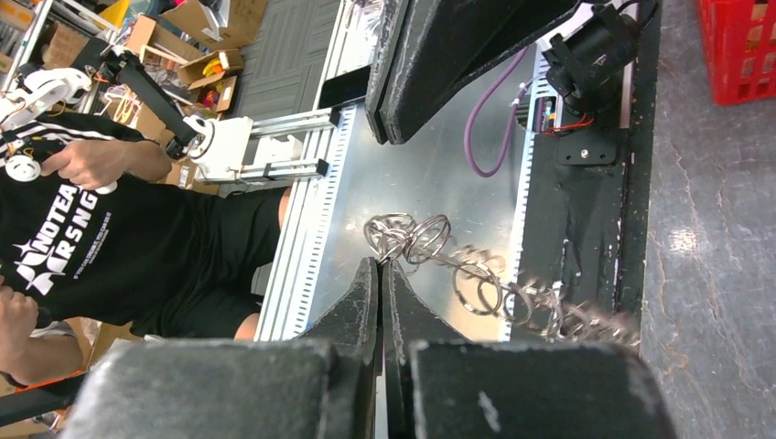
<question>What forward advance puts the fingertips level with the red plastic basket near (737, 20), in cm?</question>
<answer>23.8 centimetres</answer>
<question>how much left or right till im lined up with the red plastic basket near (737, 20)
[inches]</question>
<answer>right 11.2 inches</answer>
